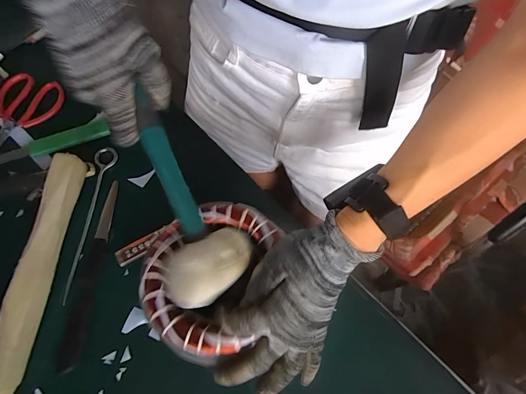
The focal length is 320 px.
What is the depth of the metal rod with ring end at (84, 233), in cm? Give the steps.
Edge pixels: (116, 151), (61, 303)
Actual size across the line of sight ≈ 22.3 cm
Apparent size = sqrt((116 - 61)^2 + (303 - 151)^2) = 162 px
Depth = focal length * actual size / apparent size = 320 * 22.3 / 162 = 44.0 cm
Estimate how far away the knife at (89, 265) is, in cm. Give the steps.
Edge pixels: (114, 181), (67, 372)
Actual size across the line of sight ≈ 25.8 cm
Apparent size = sqrt((114 - 67)^2 + (372 - 181)^2) = 197 px
Depth = focal length * actual size / apparent size = 320 * 25.8 / 197 = 41.9 cm
